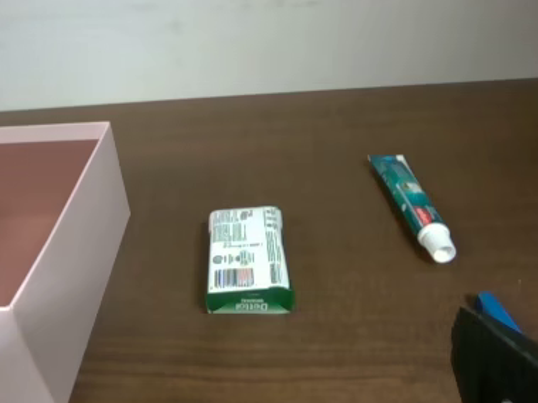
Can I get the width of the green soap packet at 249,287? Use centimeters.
5.1 cm
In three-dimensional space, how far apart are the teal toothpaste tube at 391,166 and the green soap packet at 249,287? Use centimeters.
20.1 cm
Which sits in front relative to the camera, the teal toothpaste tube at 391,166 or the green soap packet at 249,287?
the green soap packet
